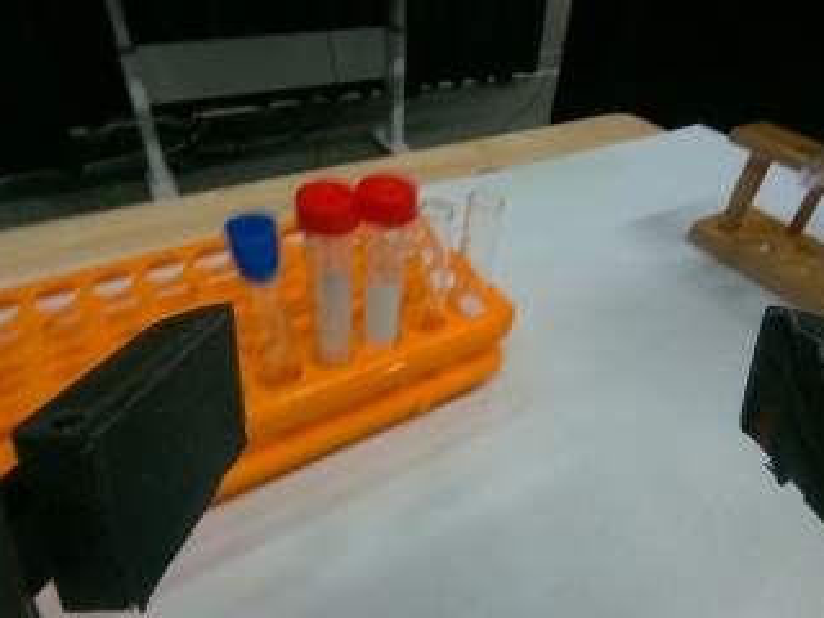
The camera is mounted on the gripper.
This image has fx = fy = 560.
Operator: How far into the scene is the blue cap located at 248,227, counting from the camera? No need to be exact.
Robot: Around 7 in
